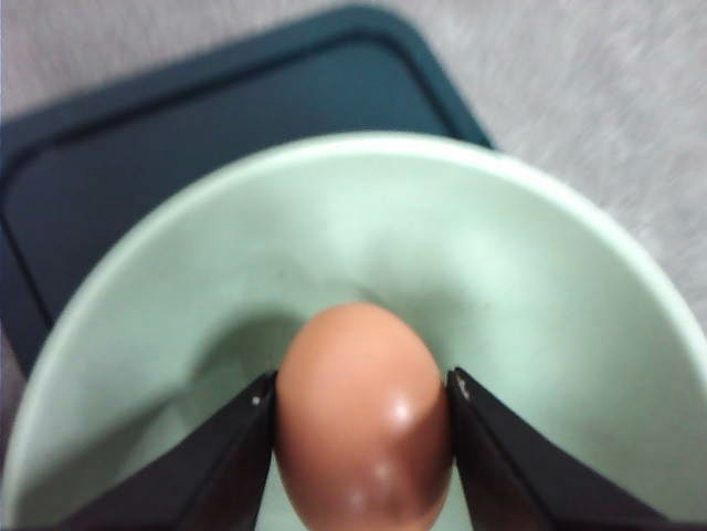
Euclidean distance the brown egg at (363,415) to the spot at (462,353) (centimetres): 5.6
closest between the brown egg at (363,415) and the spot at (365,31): brown egg at (363,415)
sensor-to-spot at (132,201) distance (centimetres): 16.1
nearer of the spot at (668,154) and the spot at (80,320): spot at (80,320)
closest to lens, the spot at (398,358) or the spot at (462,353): spot at (398,358)
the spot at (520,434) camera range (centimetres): 9.4
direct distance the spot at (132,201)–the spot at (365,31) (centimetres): 10.4
